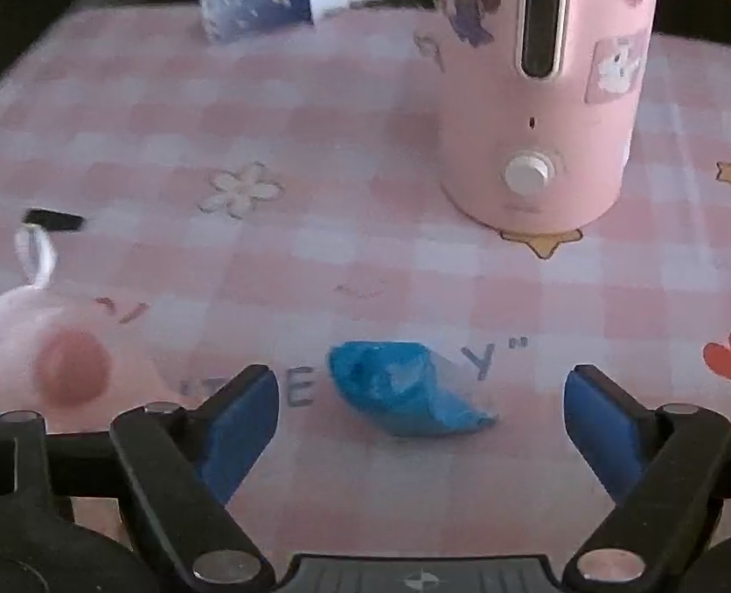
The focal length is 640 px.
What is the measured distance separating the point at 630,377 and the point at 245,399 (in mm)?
164

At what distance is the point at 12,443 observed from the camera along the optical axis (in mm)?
79

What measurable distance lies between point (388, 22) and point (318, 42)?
48 mm

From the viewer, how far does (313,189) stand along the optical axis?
30.6 cm

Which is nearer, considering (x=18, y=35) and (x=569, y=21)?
(x=569, y=21)

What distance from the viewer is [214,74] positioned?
1.230 ft

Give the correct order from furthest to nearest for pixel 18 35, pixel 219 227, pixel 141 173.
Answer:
pixel 18 35 → pixel 141 173 → pixel 219 227

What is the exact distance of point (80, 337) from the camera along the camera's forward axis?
168 mm

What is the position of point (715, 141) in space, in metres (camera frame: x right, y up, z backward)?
(0.184, 0.078, -0.302)

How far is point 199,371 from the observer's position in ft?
0.819

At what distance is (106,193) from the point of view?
12.56 inches

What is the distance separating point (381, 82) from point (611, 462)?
0.292 meters

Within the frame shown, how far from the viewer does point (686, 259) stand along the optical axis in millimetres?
258

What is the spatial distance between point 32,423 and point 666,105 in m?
0.342

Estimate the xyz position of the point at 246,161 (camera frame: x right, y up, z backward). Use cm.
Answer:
(-6.1, 6.7, -32.2)

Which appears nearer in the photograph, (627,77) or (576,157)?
(627,77)

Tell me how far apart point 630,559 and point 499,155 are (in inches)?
8.07

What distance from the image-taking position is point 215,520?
68 millimetres

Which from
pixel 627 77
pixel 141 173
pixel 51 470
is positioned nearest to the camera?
pixel 51 470

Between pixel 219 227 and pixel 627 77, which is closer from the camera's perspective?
pixel 627 77

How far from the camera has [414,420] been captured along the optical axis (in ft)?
0.684

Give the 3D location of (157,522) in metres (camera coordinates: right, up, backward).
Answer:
(-0.023, -0.025, -0.066)

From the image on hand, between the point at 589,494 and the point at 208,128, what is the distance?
264mm
